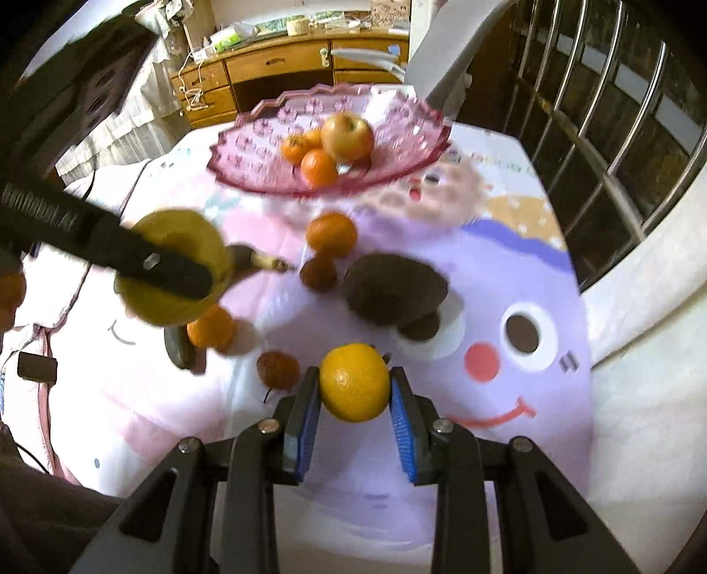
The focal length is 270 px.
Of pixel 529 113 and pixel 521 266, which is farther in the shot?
pixel 529 113

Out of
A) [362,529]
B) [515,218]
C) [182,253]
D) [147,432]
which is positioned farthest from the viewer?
[515,218]

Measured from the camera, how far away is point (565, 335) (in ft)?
0.66

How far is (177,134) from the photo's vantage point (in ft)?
3.43

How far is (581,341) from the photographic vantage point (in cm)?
19.8

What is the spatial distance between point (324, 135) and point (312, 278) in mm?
183

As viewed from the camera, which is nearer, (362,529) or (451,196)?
(362,529)

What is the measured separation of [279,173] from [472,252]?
242 mm

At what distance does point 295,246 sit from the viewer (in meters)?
0.26

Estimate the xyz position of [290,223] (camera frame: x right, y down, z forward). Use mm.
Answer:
(-67, -84, 269)

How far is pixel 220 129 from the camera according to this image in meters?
0.40

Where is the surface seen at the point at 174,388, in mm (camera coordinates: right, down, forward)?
(-163, 76, 198)

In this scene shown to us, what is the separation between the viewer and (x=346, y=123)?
0.850 feet

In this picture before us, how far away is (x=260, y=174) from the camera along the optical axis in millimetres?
276

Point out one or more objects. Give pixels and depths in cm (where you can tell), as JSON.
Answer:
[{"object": "cartoon-print cloth", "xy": [508, 283], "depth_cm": 22.9}, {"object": "wooden cabinet", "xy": [283, 66]}, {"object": "barred window", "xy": [619, 111]}, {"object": "small yellow-orange citrus fruit", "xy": [355, 382], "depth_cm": 9.9}]

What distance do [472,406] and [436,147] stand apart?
0.758 ft

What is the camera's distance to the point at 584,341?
19.7 cm

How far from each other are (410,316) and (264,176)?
0.755 feet
